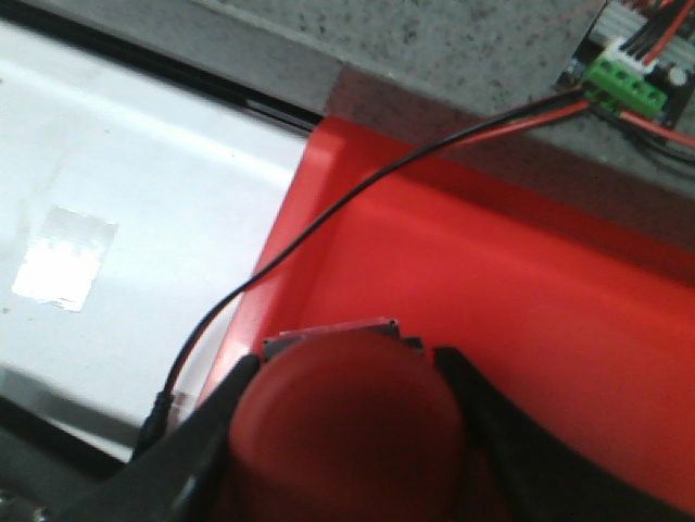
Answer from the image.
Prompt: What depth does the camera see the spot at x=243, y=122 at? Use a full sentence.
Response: The camera's distance to the spot at x=243, y=122 comes out to 9.8 inches.

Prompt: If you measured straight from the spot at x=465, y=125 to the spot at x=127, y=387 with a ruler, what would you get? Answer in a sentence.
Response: A string stretched from the spot at x=465, y=125 to the spot at x=127, y=387 would measure 6.4 inches.

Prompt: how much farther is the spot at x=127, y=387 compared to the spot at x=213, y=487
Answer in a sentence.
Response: The spot at x=127, y=387 is more remote from the camera than the spot at x=213, y=487 by 5.6 inches.

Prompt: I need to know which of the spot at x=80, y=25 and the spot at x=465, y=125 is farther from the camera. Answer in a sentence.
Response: Between the spot at x=80, y=25 and the spot at x=465, y=125, the object deeper in the scene is the spot at x=80, y=25.

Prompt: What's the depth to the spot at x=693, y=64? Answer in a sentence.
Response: In this image, the depth of the spot at x=693, y=64 is roughly 5.9 inches.

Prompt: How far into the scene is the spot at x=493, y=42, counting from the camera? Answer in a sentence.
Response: The z-distance from the camera to the spot at x=493, y=42 is 6.4 inches.

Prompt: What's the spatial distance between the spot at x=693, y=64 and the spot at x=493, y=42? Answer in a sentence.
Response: A string stretched from the spot at x=693, y=64 to the spot at x=493, y=42 would measure 2.2 inches.

